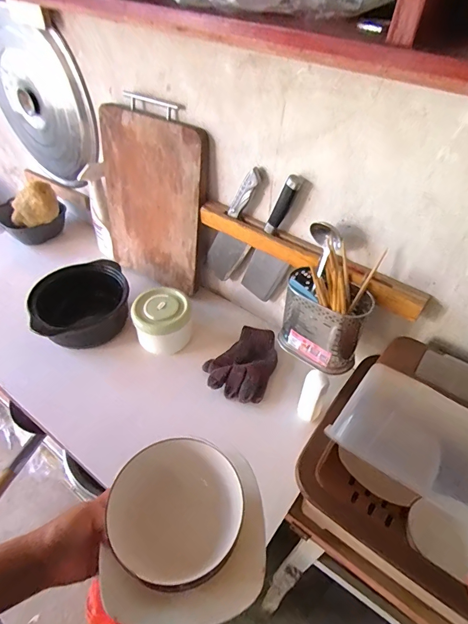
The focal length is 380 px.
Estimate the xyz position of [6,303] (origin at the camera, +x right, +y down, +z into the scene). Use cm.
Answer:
(-64.5, -2.3, 106.7)

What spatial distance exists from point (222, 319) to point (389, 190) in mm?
508

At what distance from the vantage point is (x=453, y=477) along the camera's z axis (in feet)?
2.304

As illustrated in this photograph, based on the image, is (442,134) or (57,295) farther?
(57,295)

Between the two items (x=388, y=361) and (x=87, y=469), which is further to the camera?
(x=87, y=469)

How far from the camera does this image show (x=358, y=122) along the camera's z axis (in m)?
0.564

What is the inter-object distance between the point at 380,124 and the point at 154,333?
1.806ft

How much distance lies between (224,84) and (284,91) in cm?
11.9

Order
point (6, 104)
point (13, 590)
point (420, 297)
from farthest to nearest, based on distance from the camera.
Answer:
point (6, 104) → point (420, 297) → point (13, 590)

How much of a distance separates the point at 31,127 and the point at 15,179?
43.4 cm

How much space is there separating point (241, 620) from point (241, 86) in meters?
1.336

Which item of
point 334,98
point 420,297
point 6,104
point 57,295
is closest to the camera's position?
point 334,98

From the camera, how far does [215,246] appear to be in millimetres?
875

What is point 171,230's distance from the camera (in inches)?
35.06

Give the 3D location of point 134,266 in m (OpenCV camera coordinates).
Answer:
(-0.272, -0.124, 1.032)

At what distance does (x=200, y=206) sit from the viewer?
81.4cm

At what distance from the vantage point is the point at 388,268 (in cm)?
65.6

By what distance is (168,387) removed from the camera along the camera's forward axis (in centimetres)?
80.5

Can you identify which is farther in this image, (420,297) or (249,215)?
(249,215)

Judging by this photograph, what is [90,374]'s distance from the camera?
0.864 metres

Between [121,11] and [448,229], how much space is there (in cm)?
50.3

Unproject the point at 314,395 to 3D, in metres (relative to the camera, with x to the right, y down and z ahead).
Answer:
(0.143, 0.148, 0.665)

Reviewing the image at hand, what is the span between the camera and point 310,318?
0.666 m
